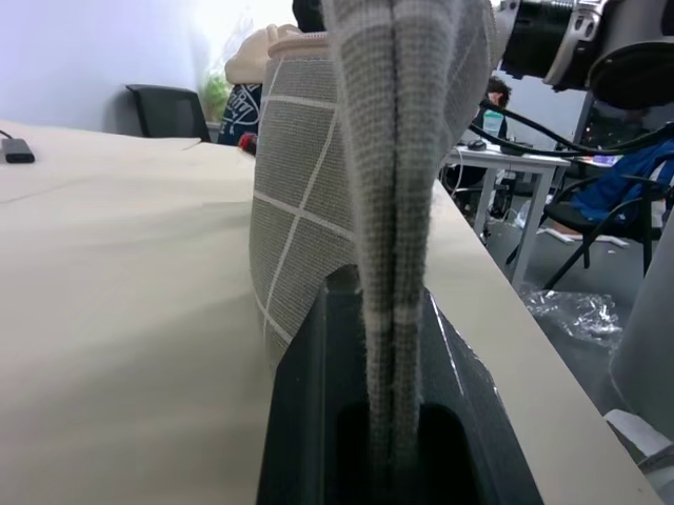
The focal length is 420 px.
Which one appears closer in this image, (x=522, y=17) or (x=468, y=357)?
(x=468, y=357)

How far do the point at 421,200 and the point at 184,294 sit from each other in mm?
191

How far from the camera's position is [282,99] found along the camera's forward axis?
0.138 meters

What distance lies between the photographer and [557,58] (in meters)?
0.312

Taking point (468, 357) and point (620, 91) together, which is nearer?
point (468, 357)

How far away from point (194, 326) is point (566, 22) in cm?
32.8

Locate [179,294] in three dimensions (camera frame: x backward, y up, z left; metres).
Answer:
(-0.225, -0.022, 0.085)

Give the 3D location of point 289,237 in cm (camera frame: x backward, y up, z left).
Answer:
(-12.4, 0.5, 1.4)

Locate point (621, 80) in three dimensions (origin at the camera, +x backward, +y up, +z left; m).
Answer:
(-0.287, 0.122, -0.199)

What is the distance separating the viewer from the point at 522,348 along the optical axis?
0.743ft

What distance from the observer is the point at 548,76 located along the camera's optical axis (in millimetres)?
325

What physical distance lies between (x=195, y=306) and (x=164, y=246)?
0.289ft

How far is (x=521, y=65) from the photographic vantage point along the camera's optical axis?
1.078ft

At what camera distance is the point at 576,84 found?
0.322 metres

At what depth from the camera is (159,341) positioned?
0.183 meters

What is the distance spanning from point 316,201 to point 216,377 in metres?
0.090

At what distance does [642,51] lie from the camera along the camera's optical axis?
0.273 meters

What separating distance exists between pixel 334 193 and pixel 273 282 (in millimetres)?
41

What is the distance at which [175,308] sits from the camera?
0.691 feet
